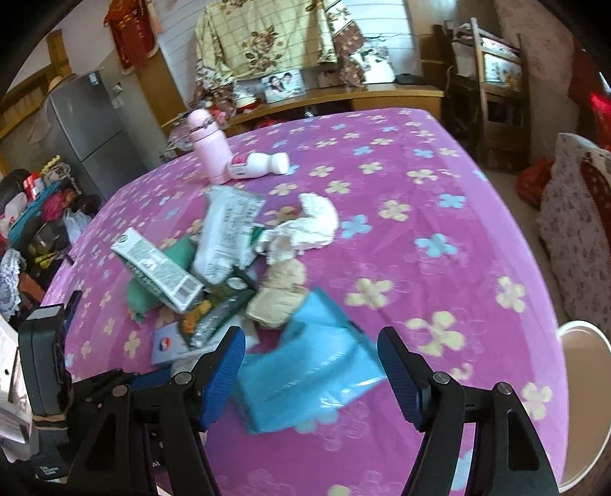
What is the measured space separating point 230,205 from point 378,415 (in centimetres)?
24.0

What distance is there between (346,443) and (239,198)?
0.818ft

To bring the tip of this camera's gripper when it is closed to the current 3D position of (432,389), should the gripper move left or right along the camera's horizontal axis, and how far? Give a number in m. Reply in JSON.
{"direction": "right", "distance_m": 0.042}

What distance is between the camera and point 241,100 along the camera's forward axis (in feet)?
3.908

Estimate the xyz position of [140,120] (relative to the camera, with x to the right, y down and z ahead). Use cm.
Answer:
(-152.8, -137.0, 139.8)

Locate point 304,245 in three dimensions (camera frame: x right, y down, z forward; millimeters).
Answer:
(-3, -26, 239)

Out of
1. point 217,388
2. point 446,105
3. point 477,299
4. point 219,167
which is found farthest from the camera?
point 446,105

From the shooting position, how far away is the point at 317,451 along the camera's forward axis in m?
0.134

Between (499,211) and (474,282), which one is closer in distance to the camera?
(474,282)

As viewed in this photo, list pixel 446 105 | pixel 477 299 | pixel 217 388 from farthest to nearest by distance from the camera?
pixel 446 105, pixel 477 299, pixel 217 388

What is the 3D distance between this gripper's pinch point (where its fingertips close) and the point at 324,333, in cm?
4.0

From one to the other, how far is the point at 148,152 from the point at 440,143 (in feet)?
7.970

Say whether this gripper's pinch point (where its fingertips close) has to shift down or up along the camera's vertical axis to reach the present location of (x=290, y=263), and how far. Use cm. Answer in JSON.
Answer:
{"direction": "up", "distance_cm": 4.3}

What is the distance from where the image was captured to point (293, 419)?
142mm

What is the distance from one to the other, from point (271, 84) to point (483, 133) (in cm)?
130.1

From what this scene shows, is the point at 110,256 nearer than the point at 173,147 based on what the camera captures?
Yes

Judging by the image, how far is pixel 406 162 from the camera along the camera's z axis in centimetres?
33.6

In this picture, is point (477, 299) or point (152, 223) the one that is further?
point (152, 223)

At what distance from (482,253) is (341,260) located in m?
0.157

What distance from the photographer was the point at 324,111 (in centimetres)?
124.0

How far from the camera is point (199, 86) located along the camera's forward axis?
3.508 ft

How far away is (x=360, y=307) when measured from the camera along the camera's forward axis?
20.3 cm

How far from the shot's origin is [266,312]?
0.598 ft

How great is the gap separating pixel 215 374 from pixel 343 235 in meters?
0.215

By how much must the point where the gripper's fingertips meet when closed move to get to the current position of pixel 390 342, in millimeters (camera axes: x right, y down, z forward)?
(36, -4, -30)

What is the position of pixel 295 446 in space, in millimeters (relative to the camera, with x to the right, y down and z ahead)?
(-10, 132, 140)

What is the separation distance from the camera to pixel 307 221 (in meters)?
0.241
